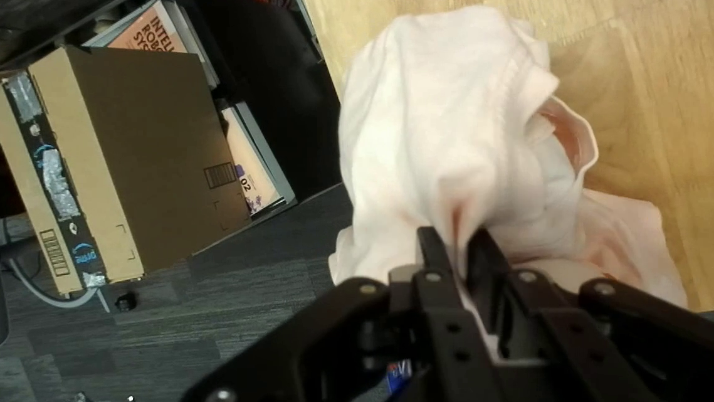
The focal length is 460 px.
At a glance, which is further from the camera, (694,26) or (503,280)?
(694,26)

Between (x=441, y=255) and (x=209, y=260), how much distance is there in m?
1.652

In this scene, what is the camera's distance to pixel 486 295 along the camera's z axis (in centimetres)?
14.1

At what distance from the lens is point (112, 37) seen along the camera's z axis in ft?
4.553

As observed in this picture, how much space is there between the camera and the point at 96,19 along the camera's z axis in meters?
1.458

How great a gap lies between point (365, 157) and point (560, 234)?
7.6 cm

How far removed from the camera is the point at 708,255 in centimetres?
33.3

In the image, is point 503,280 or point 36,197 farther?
point 36,197

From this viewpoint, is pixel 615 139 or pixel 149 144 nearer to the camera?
pixel 615 139

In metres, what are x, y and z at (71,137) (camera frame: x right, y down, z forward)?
(-0.391, -0.088, 0.642)

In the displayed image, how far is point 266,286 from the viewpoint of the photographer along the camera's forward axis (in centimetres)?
161.6

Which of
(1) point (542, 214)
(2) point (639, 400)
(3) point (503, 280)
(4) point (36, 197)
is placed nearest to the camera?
(2) point (639, 400)

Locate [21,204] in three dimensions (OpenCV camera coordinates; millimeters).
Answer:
(-712, 6, 997)

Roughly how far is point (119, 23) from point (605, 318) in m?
1.557

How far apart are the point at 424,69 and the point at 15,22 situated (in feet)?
5.324

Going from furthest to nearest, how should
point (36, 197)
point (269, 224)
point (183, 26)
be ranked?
point (269, 224), point (183, 26), point (36, 197)

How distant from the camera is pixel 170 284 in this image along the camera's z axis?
1.783 meters

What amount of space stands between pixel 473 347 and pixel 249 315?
168.0 centimetres

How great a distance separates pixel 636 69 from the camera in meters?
0.323

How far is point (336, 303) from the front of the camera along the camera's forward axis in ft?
0.373

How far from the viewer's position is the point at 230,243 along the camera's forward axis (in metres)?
1.627

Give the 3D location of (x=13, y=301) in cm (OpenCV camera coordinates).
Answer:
(-160.2, 46.8, 219.8)

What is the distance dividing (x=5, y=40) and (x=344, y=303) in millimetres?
1765
